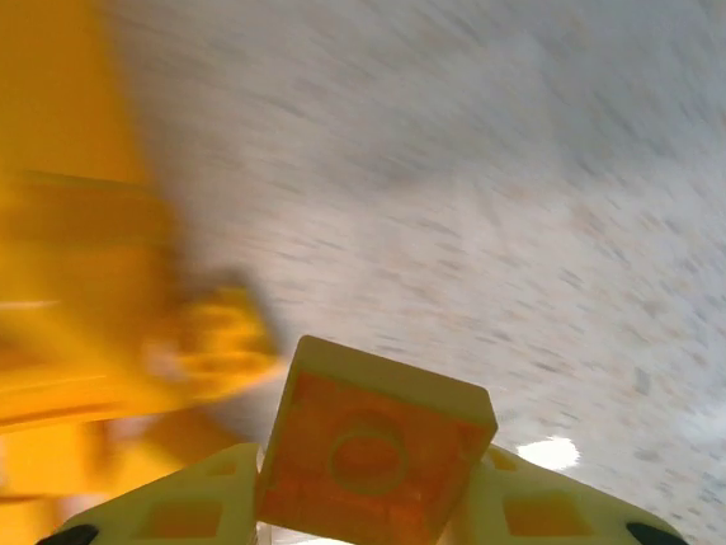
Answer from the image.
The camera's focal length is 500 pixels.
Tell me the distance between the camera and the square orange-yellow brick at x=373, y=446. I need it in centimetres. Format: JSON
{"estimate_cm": 7.4}
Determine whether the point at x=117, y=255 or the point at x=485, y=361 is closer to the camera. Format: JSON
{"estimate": "point at x=117, y=255"}
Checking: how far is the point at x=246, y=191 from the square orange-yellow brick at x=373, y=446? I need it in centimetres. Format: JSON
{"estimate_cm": 11.3}
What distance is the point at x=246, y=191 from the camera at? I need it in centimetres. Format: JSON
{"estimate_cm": 16.5}
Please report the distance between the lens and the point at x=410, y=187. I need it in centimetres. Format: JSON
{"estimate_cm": 16.0}
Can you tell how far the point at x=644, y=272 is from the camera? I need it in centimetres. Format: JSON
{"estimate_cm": 15.7}
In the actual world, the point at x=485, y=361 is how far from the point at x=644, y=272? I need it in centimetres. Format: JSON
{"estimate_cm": 5.6}
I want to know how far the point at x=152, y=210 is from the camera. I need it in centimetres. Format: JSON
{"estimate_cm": 15.9}
